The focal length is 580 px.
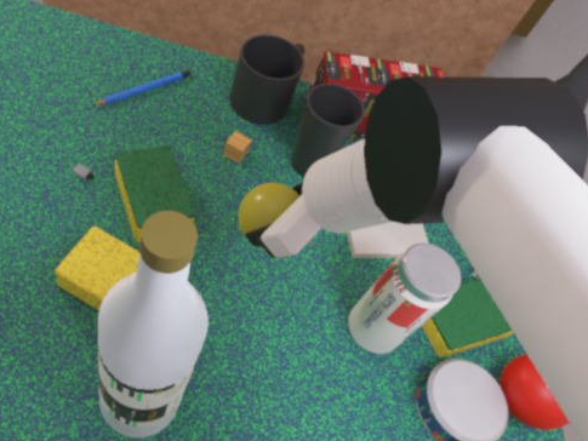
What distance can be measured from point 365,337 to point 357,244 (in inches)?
4.90

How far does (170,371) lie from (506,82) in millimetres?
270

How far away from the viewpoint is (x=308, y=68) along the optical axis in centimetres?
123.1

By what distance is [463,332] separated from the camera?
2.142ft

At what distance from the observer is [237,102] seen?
76.5 centimetres

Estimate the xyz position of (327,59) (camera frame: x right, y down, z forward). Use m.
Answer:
(0.042, -0.204, 0.742)

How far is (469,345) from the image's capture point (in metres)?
0.658

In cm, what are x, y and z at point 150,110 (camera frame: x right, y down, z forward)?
(-18.7, -14.4, 74.1)

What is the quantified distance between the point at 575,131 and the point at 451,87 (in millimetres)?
71

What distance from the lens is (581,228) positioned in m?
0.252

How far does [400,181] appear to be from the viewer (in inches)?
13.15

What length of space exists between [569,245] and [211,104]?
0.595 m

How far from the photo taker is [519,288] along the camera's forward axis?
0.255 meters

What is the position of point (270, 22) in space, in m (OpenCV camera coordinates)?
(-0.047, -0.395, 1.150)

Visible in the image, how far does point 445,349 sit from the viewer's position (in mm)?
645

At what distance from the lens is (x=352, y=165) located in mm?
400

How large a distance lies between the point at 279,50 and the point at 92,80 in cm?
25.1
